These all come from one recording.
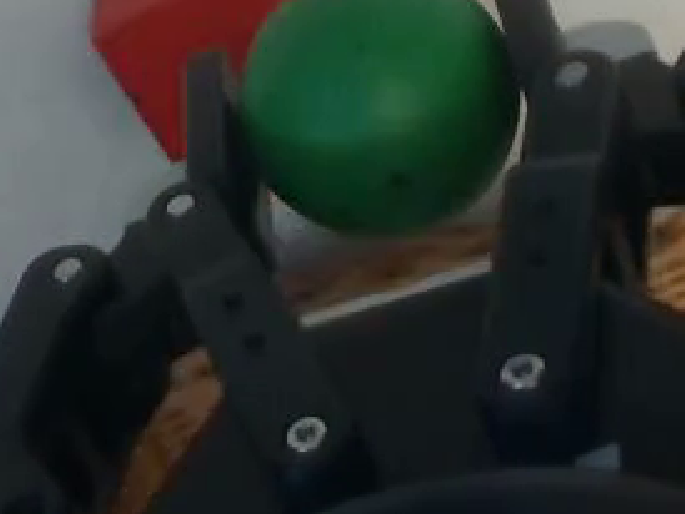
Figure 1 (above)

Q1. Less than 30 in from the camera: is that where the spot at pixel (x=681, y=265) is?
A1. Yes

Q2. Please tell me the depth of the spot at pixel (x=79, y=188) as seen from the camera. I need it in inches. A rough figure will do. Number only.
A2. 16

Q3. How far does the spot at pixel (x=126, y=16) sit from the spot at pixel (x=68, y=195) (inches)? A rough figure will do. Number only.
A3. 4

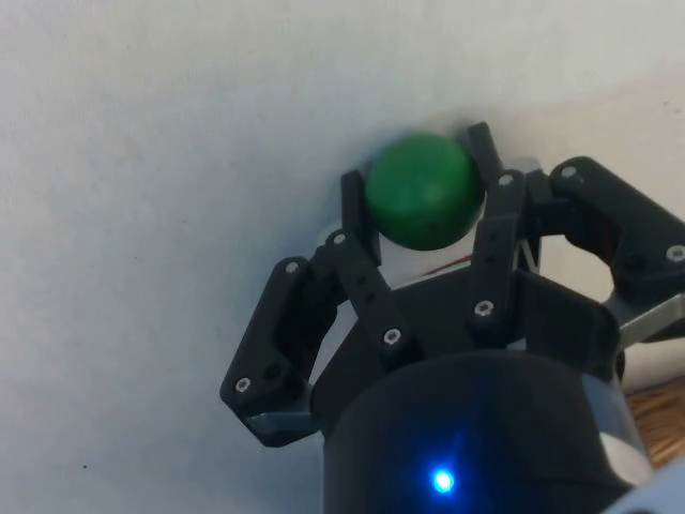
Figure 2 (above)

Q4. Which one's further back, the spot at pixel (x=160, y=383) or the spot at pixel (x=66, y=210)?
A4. spot at pixel (x=160, y=383)

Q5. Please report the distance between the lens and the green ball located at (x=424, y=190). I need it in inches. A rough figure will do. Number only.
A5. 9

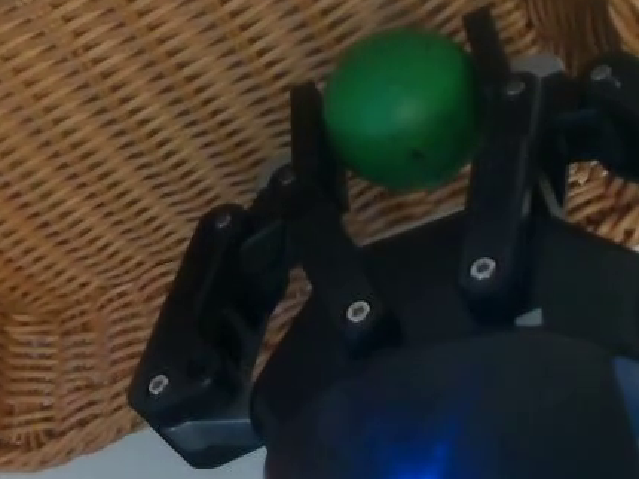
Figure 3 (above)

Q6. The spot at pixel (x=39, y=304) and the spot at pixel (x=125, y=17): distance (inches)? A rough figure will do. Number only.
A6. 6

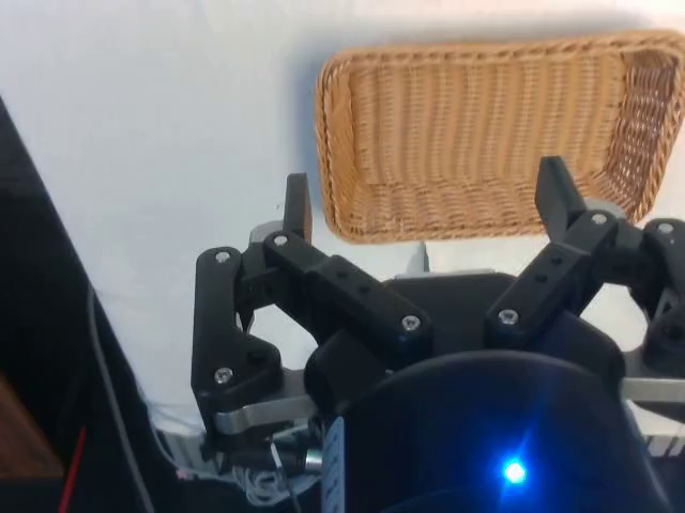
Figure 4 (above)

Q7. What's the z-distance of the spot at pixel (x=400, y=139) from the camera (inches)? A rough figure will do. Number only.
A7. 23

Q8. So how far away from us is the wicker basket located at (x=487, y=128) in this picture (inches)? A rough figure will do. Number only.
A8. 23

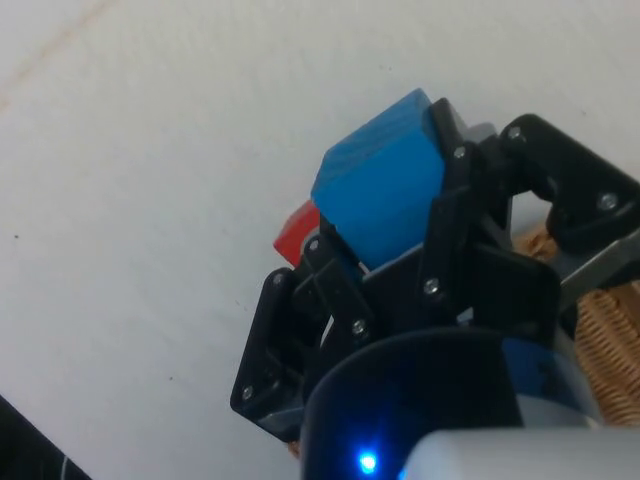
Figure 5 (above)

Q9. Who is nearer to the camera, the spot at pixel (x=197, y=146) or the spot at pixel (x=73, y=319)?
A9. spot at pixel (x=197, y=146)

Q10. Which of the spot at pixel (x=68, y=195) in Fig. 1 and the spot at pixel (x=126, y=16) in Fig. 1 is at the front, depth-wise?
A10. spot at pixel (x=126, y=16) in Fig. 1

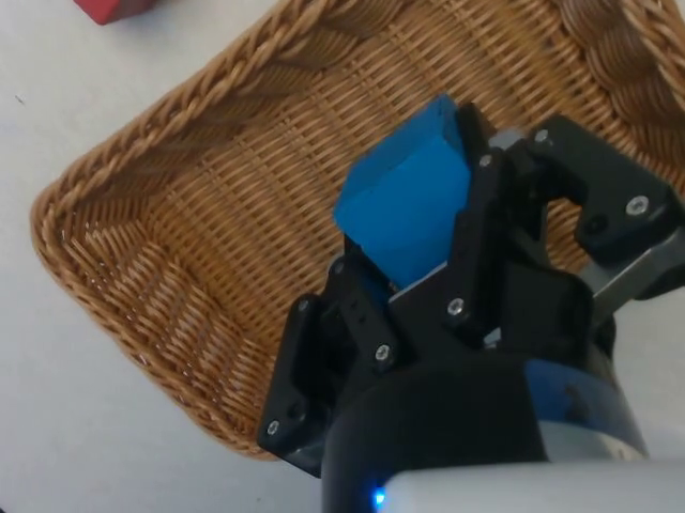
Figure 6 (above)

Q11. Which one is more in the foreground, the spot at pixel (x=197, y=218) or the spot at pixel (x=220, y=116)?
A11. spot at pixel (x=220, y=116)

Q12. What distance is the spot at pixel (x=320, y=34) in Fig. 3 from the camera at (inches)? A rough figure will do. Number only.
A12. 12

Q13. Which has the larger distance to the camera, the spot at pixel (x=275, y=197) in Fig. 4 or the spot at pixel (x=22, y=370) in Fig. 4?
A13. spot at pixel (x=22, y=370) in Fig. 4

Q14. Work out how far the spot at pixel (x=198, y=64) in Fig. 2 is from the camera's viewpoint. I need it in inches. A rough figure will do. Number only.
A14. 9

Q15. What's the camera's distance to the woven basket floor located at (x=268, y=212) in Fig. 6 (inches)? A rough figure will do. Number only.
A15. 14

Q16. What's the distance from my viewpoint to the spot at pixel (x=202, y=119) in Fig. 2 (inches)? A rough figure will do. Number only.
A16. 10

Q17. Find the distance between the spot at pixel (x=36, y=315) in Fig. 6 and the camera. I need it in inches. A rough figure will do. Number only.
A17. 17

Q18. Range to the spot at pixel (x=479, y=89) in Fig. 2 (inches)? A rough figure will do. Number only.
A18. 10

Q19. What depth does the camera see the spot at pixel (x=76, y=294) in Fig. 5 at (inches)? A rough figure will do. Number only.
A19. 22

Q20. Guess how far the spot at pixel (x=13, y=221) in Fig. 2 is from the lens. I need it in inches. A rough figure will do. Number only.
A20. 11

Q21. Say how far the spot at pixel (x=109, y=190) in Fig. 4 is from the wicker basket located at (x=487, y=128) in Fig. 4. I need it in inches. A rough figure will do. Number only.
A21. 15

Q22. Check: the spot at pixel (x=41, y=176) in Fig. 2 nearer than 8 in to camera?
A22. No

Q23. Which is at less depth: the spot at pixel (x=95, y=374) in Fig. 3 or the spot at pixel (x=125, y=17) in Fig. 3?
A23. spot at pixel (x=125, y=17) in Fig. 3

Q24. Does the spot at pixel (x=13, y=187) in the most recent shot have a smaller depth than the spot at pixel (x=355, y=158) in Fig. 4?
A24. Yes

